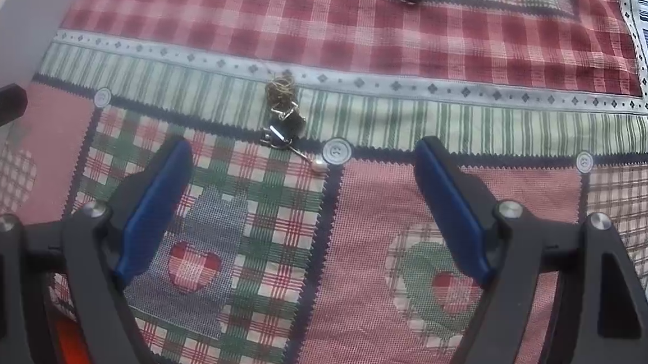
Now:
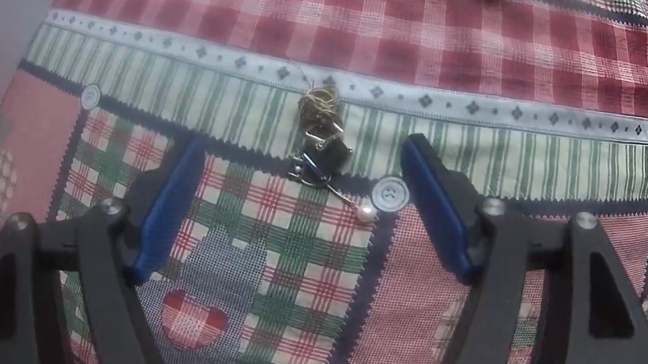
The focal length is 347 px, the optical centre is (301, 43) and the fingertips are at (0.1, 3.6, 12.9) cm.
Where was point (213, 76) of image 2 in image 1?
[200, 74]
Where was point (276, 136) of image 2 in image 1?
[250, 114]
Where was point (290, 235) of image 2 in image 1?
[264, 187]
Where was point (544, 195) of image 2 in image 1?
[461, 150]
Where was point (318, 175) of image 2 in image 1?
[282, 140]
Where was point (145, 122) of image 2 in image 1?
[149, 113]
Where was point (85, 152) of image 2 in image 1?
[100, 141]
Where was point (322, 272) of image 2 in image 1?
[290, 213]
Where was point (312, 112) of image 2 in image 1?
[275, 94]
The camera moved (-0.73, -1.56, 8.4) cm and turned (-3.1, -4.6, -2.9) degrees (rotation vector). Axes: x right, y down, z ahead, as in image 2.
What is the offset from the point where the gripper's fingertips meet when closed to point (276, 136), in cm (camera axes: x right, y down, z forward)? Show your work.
Same point in image 1: (250, 114)
Lens distortion: small
Corrected for the turn = (250, 114) rotated by (3.1, 4.6, 2.9) degrees = (276, 92)
Disparity in y = 92 − 136 = -44 px
Pixels from centre = 92 − 43 = 49 px
Depth = (focal length × move down − pixels from centre × move ahead) ÷ disparity = (347 × (-1.56) − 49 × 8.4) ÷ (-44) = (-541.32 − 411.6) ÷ (-44) = -952.92 ÷ (-44) = 21.7 cm
Right of the camera ≈ -1.6 cm
Down from the camera ≈ 6.0 cm
From the fingertips = (right, down, depth) − fingertips = (-1.6, 6.0, 21.7) − (0.1, 3.6, 12.9) = (-1.7, 2.4, 8.8) cm
Would closing now pinch that exact spot? no
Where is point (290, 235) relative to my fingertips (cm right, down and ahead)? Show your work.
Same point in image 1: (264, 187)
Lens distortion: too large to triangulate
Depth by eye ≈ 18.6 cm
Right of the camera ≈ -0.6 cm
Down from the camera ≈ 11.6 cm
From the fingertips = (right, down, depth) − fingertips = (-0.6, 11.6, 18.6) − (0.1, 3.6, 12.9) = (-0.7, 8.0, 5.7) cm
Would closing now pinch that exact spot? no
